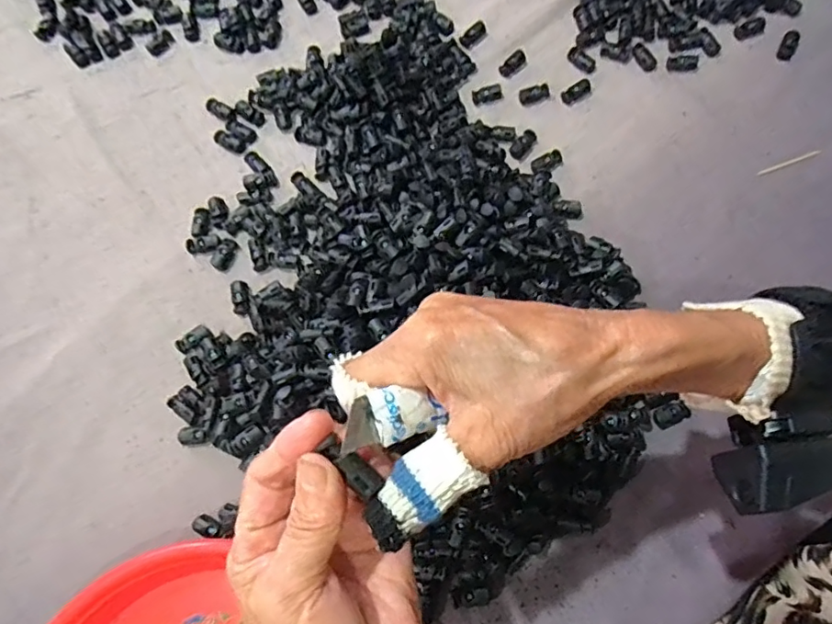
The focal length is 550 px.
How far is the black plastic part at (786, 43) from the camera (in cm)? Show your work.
Endpoints: (796, 29), (781, 61)
True size: about 3.2 cm
Apparent size = sqrt((796 - 781)^2 + (61 - 29)^2) = 35 px
Depth = focal length * true size / apparent size = 550 * 3.2 / 35 = 50.3 cm
